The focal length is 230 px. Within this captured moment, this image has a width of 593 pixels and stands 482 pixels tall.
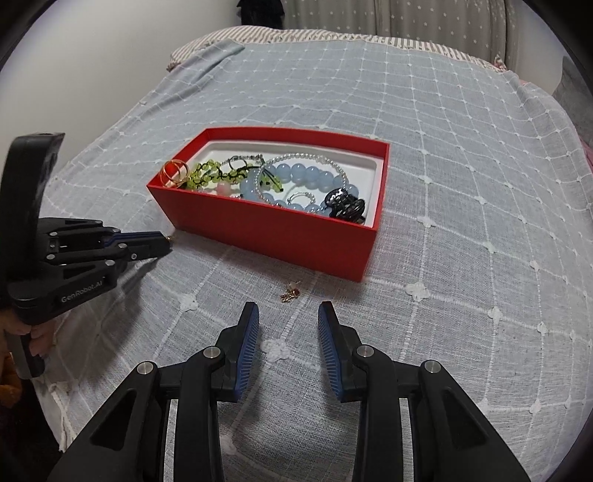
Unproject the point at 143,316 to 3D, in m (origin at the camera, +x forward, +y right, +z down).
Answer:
(0.145, -0.113, 0.051)

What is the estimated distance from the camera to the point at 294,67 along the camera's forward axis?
55.6cm

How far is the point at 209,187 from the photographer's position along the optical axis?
167 millimetres

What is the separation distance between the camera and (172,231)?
196mm

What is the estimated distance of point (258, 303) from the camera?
14.7 centimetres

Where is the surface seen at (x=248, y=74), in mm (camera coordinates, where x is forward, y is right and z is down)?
(586, -137, -584)

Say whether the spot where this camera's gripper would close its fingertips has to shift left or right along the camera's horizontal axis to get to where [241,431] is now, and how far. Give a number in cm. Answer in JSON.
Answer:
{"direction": "left", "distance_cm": 2.8}

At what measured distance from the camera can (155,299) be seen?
0.15m

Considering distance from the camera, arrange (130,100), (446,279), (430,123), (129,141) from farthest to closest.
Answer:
1. (130,100)
2. (129,141)
3. (430,123)
4. (446,279)

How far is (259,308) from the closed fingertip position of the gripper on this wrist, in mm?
26

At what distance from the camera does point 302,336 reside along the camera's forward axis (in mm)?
131

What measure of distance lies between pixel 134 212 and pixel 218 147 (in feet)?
0.42

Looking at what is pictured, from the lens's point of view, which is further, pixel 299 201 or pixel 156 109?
pixel 156 109

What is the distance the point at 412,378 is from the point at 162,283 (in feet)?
0.58

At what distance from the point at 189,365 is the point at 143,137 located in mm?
526

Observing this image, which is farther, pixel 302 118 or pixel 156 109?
pixel 156 109

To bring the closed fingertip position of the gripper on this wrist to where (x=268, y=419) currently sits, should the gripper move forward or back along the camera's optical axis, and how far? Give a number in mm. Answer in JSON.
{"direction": "back", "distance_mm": 28}

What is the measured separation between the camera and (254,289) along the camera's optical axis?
0.15 meters

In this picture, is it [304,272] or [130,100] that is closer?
[304,272]

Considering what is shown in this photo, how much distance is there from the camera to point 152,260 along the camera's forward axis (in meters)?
0.18

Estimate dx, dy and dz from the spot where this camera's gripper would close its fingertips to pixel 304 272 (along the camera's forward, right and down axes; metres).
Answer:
(0.029, 0.009, -0.021)

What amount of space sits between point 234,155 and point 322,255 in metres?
0.13

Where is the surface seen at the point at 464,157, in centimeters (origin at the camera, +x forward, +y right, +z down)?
(23.8, 25.4, -13.5)

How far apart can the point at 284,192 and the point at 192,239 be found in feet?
0.30

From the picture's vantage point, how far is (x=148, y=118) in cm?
48.5

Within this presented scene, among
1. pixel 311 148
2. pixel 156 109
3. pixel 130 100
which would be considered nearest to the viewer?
pixel 311 148

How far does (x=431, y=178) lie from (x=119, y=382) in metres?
0.34
